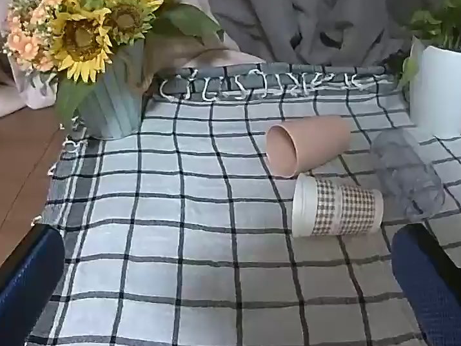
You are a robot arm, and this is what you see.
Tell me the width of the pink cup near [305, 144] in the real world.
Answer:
6.8 cm
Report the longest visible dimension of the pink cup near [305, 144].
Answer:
12.7 cm
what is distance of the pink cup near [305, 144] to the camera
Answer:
49.8 cm
